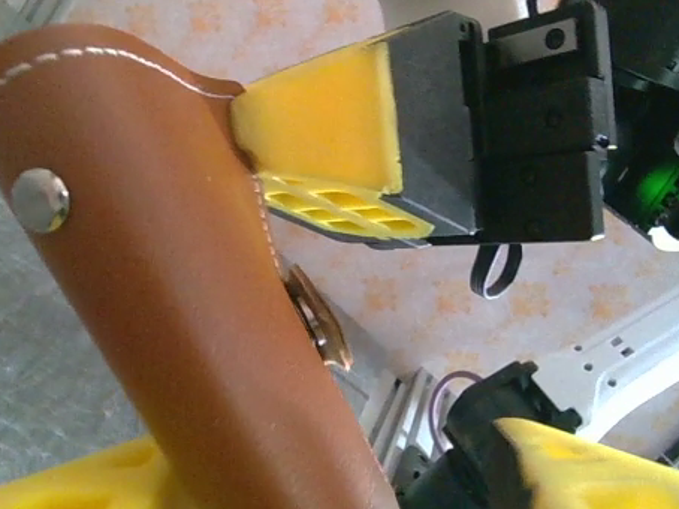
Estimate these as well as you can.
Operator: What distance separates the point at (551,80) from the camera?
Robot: 165 millimetres
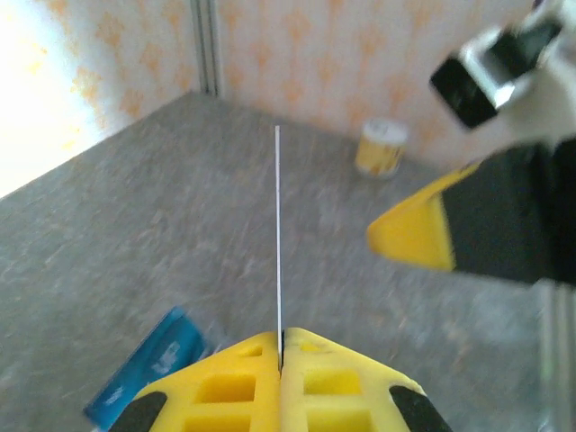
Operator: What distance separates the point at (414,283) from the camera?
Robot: 433 millimetres
